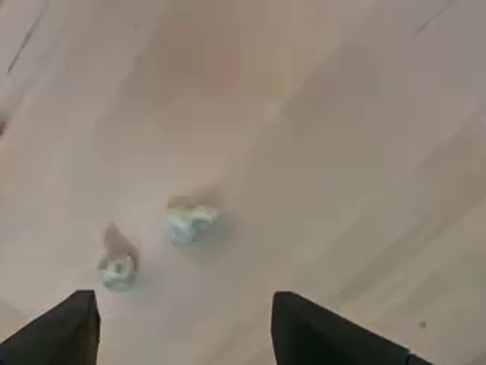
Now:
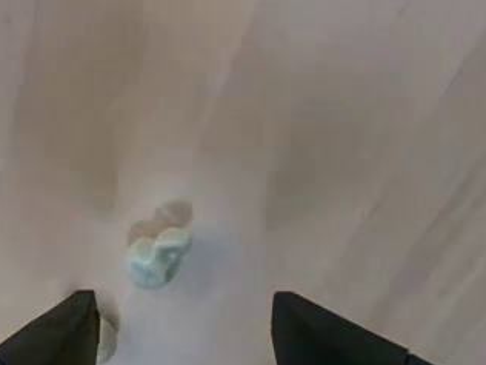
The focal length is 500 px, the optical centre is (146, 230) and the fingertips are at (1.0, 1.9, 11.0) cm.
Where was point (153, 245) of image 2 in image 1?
[190, 215]
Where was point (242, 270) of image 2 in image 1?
[248, 247]
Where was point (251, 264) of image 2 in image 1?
[256, 245]
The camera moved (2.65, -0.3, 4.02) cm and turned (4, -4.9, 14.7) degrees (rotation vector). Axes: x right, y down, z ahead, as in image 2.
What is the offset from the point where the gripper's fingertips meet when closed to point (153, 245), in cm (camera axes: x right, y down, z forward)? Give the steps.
Match in image 1: (190, 215)
Lens distortion: small
With the camera's turn undone = (190, 215) rotated by (-4, 4.9, -14.7) degrees = (232, 233)
Disparity in x = 232 − 153 = 79 px
Pixels from centre = 232 − 146 = 86 px
Depth = (focal length × move right − pixels from centre × move ahead) / disparity = (500 × 2.65 − 86 × 4.02) / 79 = (1325 − 345.72) / 79 = 979.28 / 79 = 12.4 cm
Right of the camera = (x − centre x) × depth / focal length = (153 − 146) × 12.4 / 500 = 0.2 cm
Down from the camera = (y − centre y) × depth / focal length = (245 − 230) × 12.4 / 500 = 0.4 cm
Offset = (right, down, depth) − fingertips = (0.2, 0.4, 12.4) − (1.0, 1.9, 11.0) = (-0.8, -1.5, 1.4) cm
Between the fingers? no
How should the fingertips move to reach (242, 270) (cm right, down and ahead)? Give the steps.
Match in image 1: (248, 247)
Lens distortion: small
With the camera's turn undone = (248, 247) rotated by (-4, 4.9, -14.7) degrees = (299, 250)
Disparity in x = 299 − 242 = 57 px
Pixels from centre = 299 − 146 = 153 px
Depth = (focal length × move right − pixels from centre × move ahead) / disparity = (500 × 2.65 − 153 × 4.02) / 57 = (1325 − 615.06) / 57 = 709.94 / 57 = 12.5 cm
Right of the camera = (x − centre x) × depth / focal length = (242 − 146) × 12.5 / 500 = 2.4 cm
Down from the camera = (y − centre y) × depth / focal length = (270 − 230) × 12.5 / 500 = 1.0 cm
Offset = (right, down, depth) − fingertips = (2.4, 1.0, 12.5) − (1.0, 1.9, 11.0) = (1.4, -0.9, 1.5) cm
Between the fingers? no
